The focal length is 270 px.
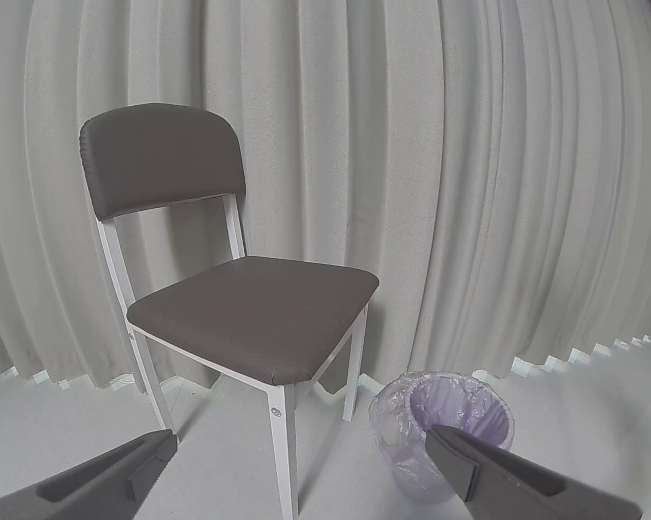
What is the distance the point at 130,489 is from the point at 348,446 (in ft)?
2.320

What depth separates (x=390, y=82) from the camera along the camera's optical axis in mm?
635

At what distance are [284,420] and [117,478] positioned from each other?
0.971 ft

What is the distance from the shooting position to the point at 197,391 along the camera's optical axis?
29.92 inches

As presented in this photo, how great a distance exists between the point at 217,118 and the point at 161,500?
2.967 feet

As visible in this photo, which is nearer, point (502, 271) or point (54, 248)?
point (54, 248)

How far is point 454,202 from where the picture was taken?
2.392 feet

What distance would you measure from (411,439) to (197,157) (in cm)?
70.7

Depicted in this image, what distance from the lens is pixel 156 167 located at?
17.80 inches

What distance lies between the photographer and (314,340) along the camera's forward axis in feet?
1.099

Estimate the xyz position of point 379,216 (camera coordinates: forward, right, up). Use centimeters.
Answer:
(72.8, 14.2, 11.7)

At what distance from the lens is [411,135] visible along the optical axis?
25.51 inches

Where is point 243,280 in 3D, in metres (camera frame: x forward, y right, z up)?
(0.526, -0.161, -0.039)

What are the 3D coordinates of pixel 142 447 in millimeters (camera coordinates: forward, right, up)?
(63, -58, -59)

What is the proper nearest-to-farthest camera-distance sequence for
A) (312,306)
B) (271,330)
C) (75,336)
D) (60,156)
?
(271,330) → (312,306) → (60,156) → (75,336)

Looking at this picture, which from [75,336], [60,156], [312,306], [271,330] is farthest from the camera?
[75,336]

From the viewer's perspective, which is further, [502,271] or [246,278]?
[502,271]

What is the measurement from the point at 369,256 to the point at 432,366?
441 mm

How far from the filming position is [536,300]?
868mm

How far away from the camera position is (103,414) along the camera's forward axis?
59.1 centimetres

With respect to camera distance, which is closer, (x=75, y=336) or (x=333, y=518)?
(x=333, y=518)

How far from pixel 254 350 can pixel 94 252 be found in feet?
2.092

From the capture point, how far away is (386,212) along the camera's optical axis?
0.734 meters
